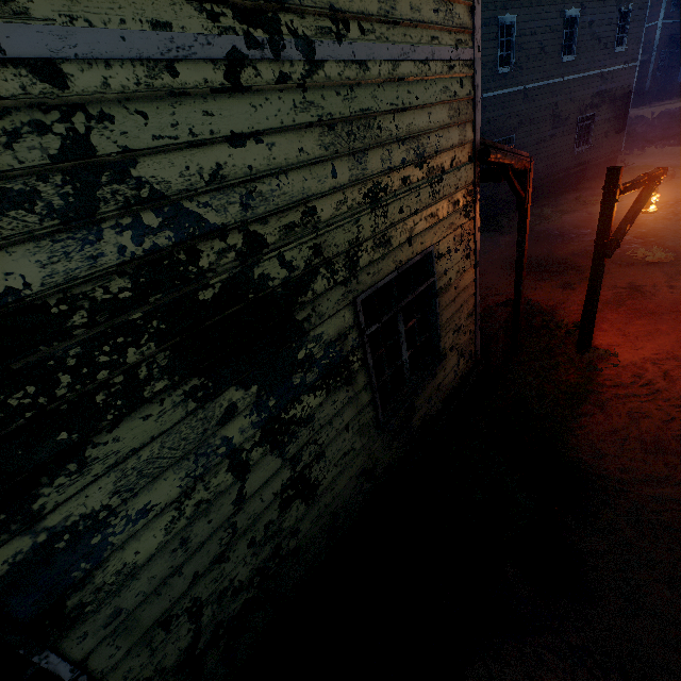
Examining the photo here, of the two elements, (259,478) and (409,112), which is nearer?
(259,478)

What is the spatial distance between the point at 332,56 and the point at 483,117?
1487cm

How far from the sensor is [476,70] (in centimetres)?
370

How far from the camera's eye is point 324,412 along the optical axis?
288 cm

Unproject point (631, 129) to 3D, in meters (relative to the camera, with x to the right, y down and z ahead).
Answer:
(19.75, -14.34, 23.11)

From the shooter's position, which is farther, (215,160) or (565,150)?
(565,150)

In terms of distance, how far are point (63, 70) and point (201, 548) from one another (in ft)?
8.38

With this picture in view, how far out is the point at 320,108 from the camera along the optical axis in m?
2.25

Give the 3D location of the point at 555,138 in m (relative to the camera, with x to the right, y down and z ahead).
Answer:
(10.35, -9.69, 16.36)

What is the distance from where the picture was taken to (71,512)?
161cm

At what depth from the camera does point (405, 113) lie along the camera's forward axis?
296 centimetres

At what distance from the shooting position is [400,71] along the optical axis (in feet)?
9.13

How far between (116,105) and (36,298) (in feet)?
2.87

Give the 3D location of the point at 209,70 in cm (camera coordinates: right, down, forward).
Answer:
(-65, -134, 169)

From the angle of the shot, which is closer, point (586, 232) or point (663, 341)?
point (663, 341)

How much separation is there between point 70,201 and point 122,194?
202mm

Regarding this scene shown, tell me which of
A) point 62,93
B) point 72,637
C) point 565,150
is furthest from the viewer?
point 565,150

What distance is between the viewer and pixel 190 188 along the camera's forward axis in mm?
1726

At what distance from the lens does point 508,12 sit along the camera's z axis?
41.8 ft

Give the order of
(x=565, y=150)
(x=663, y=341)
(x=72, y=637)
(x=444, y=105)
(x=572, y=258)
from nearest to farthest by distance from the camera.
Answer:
1. (x=72, y=637)
2. (x=444, y=105)
3. (x=663, y=341)
4. (x=572, y=258)
5. (x=565, y=150)

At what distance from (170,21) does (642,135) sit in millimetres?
31898

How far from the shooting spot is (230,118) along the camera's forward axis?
5.95 feet

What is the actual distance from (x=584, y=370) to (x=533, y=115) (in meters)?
14.3
